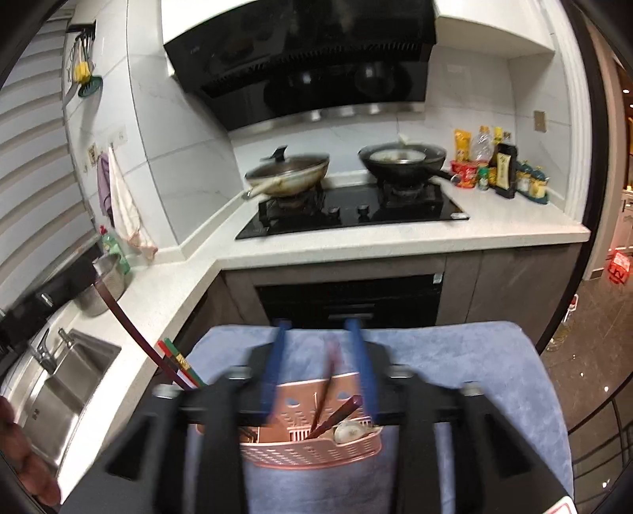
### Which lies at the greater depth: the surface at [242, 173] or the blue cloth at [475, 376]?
surface at [242, 173]

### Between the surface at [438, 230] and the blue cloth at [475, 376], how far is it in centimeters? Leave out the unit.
43.1

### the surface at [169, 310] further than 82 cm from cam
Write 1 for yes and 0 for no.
0

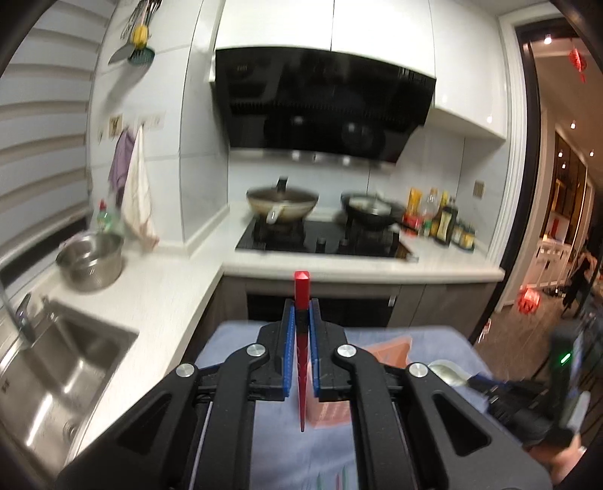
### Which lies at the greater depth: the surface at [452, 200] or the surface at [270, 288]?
surface at [452, 200]

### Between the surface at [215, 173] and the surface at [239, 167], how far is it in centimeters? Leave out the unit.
22.6

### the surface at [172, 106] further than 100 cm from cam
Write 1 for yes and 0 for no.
0

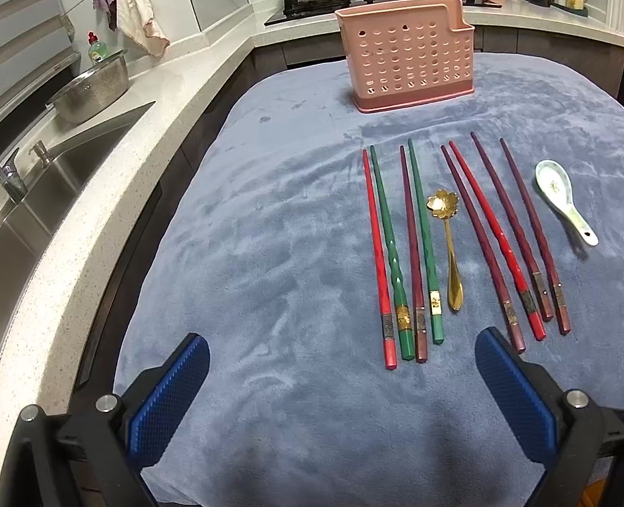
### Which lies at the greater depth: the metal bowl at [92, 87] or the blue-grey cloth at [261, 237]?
metal bowl

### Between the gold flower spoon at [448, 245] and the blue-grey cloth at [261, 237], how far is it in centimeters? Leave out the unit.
16.8

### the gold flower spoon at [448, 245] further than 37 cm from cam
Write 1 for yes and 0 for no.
0

